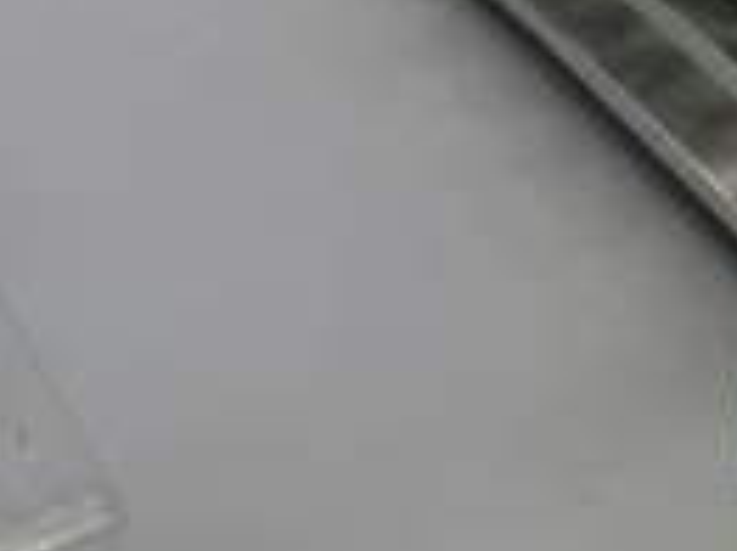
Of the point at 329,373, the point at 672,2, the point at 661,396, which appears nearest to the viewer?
the point at 329,373

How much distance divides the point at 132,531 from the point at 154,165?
9.6cm

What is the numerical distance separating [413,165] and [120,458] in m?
0.117

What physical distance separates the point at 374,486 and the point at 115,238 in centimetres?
7.8

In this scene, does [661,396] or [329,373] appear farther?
[661,396]

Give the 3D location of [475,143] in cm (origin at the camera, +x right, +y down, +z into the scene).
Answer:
(2.6, -3.4, 32.6)

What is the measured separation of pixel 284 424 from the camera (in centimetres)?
25.2

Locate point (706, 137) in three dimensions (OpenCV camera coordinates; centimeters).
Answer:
(7.9, -3.4, 31.9)

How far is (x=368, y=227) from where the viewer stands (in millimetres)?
295

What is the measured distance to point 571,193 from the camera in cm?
32.5

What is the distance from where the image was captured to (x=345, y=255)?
0.287 metres

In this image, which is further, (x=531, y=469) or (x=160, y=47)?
(x=160, y=47)

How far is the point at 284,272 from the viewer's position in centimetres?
27.7

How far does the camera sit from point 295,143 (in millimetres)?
306

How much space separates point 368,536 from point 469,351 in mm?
56

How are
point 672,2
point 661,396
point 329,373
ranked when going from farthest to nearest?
1. point 672,2
2. point 661,396
3. point 329,373

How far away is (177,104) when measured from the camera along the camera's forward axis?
11.92 inches

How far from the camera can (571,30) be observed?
0.336 meters

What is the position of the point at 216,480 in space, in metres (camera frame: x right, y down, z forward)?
(-0.030, 0.040, 0.238)

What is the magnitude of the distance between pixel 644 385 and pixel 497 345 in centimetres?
3.3

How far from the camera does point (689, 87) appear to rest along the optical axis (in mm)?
323

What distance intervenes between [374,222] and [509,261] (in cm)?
3.3
